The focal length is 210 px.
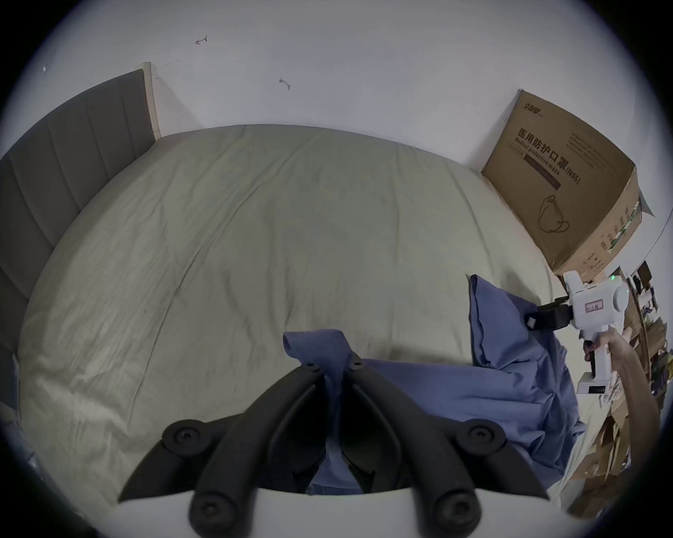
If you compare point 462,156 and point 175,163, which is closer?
point 175,163

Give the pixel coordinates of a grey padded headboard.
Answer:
[52,170]

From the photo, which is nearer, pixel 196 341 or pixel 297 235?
pixel 196 341

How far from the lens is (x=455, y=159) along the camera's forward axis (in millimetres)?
740

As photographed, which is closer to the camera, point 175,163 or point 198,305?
point 198,305

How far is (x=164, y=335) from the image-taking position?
17.3 cm

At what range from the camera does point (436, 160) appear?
2.162 feet

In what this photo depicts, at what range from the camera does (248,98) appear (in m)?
0.539

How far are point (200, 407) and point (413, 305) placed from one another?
0.275 metres

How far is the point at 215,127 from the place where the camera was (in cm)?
58.9

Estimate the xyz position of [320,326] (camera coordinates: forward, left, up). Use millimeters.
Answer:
(219, 18, -63)

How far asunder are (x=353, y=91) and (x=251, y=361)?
823mm

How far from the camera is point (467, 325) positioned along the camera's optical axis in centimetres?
24.9

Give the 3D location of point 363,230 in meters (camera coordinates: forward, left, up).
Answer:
(0.324, -0.043, 0.062)

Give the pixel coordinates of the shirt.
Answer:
[454, 389]

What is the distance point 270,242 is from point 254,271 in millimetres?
54

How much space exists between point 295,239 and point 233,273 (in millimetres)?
100

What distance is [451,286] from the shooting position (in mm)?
287

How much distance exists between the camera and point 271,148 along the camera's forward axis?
1.555ft
